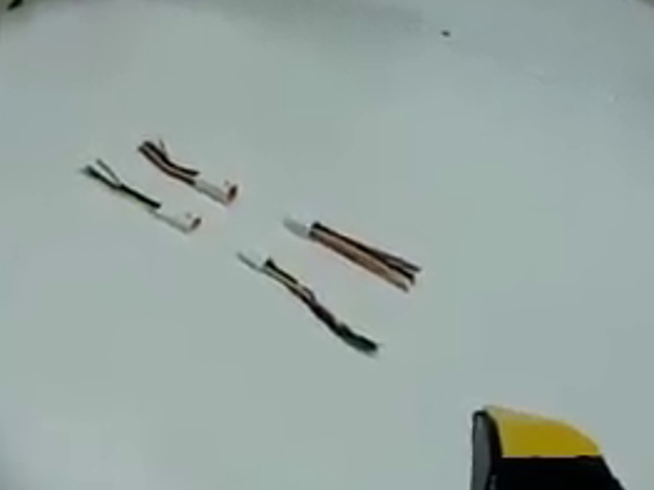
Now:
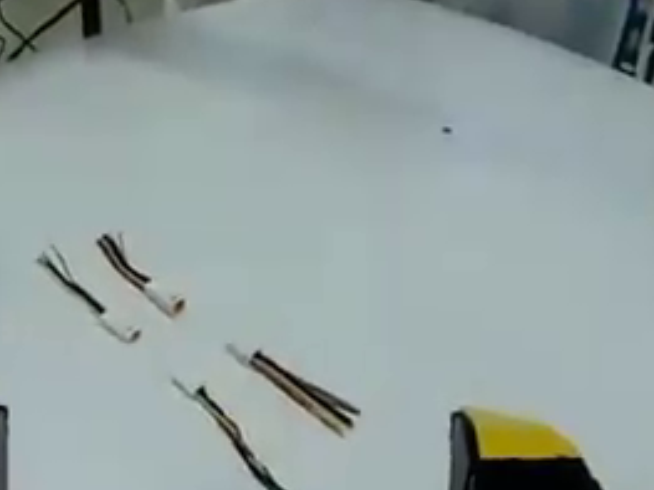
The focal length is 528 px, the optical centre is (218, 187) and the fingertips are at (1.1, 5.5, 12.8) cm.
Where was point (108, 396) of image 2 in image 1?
[177, 279]
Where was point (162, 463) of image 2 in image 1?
[243, 332]
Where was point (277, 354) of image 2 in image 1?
[334, 224]
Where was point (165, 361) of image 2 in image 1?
[228, 242]
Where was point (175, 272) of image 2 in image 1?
[218, 166]
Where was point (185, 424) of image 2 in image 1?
[255, 293]
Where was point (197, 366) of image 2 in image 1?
[260, 243]
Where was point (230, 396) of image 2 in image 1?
[297, 265]
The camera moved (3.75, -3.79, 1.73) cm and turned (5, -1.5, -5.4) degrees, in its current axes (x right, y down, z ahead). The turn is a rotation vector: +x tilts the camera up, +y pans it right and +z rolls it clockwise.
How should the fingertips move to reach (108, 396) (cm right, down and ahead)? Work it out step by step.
Match in image 1: (177, 279)
Lens distortion: too large to triangulate
Depth ≈ 25.6 cm
Right of the camera ≈ -5.8 cm
Down from the camera ≈ 10.9 cm
Offset = (right, down, depth) − fingertips = (-5.8, 10.9, 25.6) − (1.1, 5.5, 12.8) = (-6.9, 5.4, 12.8) cm
Between the fingers? no
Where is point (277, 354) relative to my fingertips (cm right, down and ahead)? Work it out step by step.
Match in image 1: (334, 224)
Lens distortion: too large to triangulate
Depth ≈ 28.4 cm
Right of the camera ≈ 3.3 cm
Down from the camera ≈ 9.4 cm
Offset = (right, down, depth) − fingertips = (3.3, 9.4, 28.4) − (1.1, 5.5, 12.8) = (2.2, 3.9, 15.6) cm
Between the fingers? no
